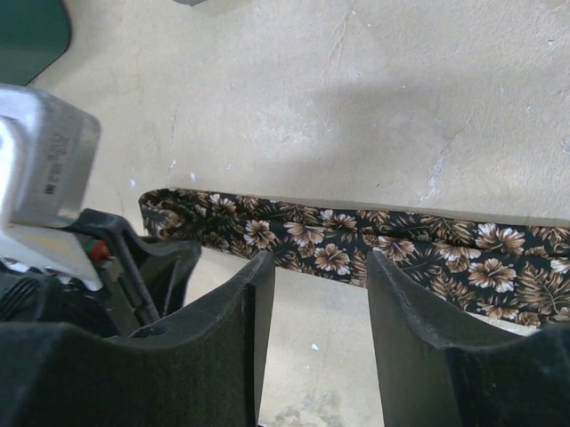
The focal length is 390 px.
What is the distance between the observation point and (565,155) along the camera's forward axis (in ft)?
0.605

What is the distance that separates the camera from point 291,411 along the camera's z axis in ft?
1.077

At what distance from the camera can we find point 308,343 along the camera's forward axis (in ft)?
0.986

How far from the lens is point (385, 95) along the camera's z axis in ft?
0.737

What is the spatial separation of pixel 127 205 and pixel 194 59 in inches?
5.93

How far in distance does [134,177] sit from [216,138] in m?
0.101

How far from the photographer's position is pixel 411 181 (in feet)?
0.750

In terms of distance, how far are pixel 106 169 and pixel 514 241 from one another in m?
0.336

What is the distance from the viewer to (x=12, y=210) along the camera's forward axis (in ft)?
0.419

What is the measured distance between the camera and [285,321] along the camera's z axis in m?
0.307

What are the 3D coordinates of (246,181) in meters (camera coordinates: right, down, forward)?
(-0.028, -0.023, 0.291)

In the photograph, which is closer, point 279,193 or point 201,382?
point 201,382

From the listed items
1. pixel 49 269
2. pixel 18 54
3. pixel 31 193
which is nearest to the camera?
pixel 31 193

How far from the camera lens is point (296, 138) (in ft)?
0.858

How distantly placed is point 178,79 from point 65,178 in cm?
17.9

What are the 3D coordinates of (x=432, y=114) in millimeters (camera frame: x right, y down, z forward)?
(84, -57, 214)

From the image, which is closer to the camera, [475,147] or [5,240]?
[5,240]

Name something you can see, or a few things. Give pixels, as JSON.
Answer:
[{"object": "tie", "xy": [438, 258]}]
